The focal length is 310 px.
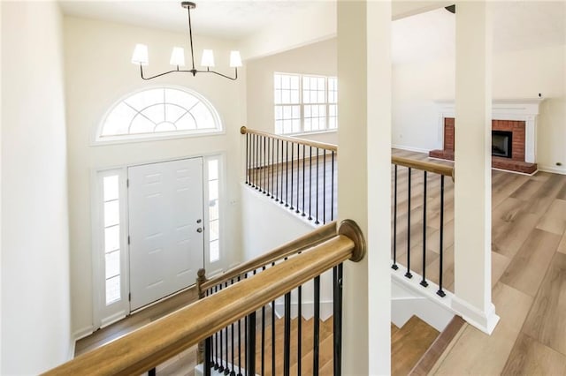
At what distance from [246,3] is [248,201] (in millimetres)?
2960

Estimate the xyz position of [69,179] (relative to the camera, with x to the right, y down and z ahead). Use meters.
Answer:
(-2.70, -0.11, 3.97)

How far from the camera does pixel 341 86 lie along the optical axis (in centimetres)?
108

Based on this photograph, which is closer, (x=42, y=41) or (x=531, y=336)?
(x=531, y=336)

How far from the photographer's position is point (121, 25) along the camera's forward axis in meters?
4.11

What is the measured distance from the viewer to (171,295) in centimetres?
519

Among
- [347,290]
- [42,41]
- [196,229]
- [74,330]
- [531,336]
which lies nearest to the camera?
[347,290]

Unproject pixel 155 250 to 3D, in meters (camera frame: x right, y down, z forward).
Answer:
(-2.01, 0.98, 4.95)

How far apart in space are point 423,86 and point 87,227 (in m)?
7.86

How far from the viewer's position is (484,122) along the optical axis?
1.81 m

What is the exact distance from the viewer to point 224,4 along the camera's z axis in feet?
11.4

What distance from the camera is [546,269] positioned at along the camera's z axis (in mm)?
2408

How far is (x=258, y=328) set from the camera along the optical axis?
3996 mm

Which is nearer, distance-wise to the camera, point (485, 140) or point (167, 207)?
point (485, 140)

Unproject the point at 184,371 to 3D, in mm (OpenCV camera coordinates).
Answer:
(-1140, 2122, 3635)

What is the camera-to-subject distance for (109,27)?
13.2 ft

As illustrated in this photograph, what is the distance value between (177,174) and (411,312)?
393cm

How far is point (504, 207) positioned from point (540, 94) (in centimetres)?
358

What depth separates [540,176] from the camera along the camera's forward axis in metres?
5.55

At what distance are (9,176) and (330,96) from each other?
7.16 meters

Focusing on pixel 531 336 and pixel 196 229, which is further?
pixel 196 229

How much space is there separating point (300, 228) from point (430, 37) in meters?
4.54

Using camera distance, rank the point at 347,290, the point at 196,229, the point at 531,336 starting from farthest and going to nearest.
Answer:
the point at 196,229 → the point at 531,336 → the point at 347,290
